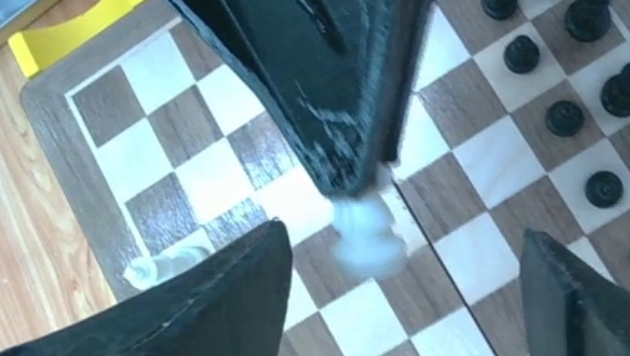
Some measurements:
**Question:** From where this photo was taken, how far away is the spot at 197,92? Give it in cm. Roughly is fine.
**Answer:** Roughly 32 centimetres

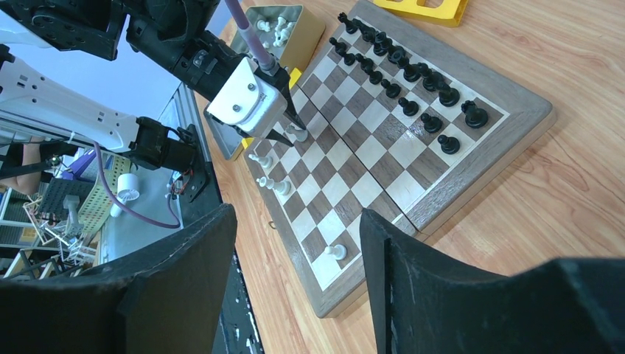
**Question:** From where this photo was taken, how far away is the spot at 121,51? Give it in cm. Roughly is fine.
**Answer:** Roughly 77 centimetres

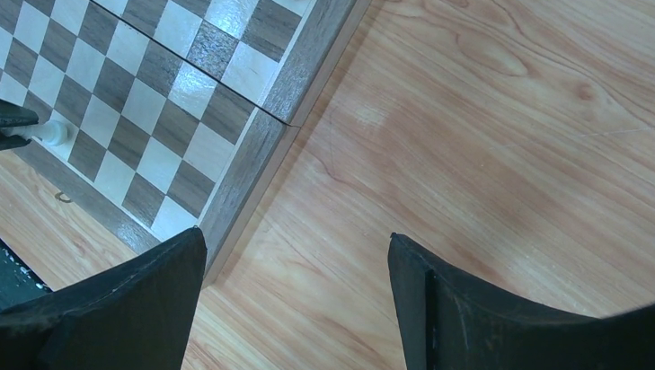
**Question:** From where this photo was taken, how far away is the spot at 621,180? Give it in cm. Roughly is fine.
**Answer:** Roughly 21 centimetres

